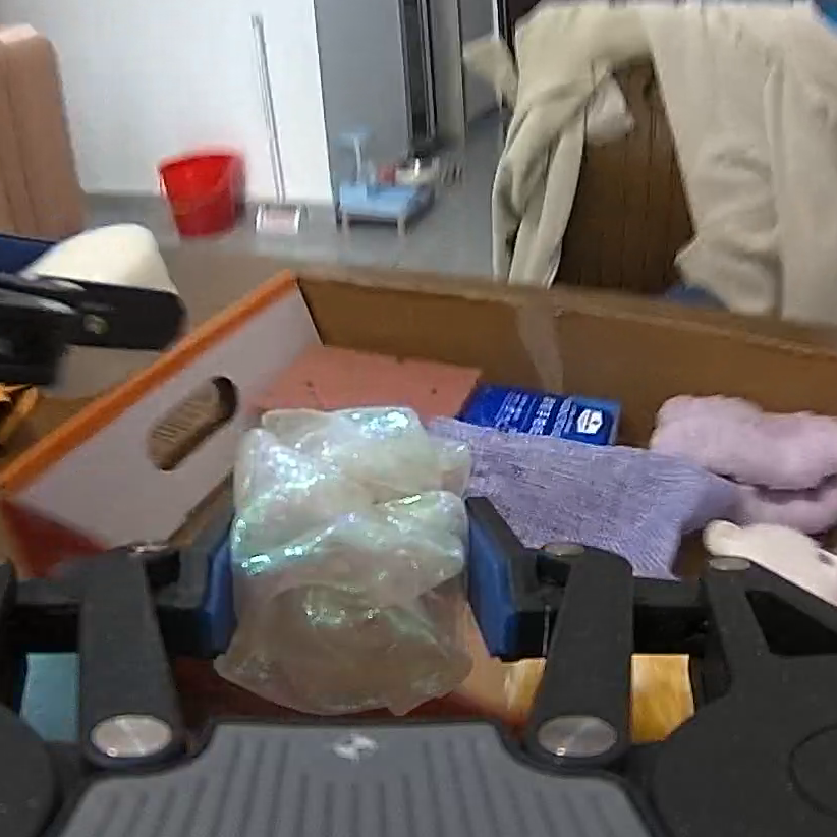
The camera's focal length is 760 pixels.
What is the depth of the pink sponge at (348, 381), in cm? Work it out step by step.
Real size ≈ 10.3 cm
Endpoints: (279, 378), (473, 389)
Size in pixels = √((473 - 279)² + (389 - 378)²) = 194 px
Distance from the camera = focal length × real size / size in pixels = 760 × 10.3 / 194 = 40.4 cm
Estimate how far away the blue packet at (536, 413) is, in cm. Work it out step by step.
Real size ≈ 7.8 cm
Endpoints: (465, 403), (619, 426)
Size in pixels = √((619 - 465)² + (426 - 403)²) = 156 px
Distance from the camera = focal length × real size / size in pixels = 760 × 7.8 / 156 = 38.0 cm
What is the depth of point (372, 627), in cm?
11.6
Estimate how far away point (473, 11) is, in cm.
411.7
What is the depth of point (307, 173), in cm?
295.5
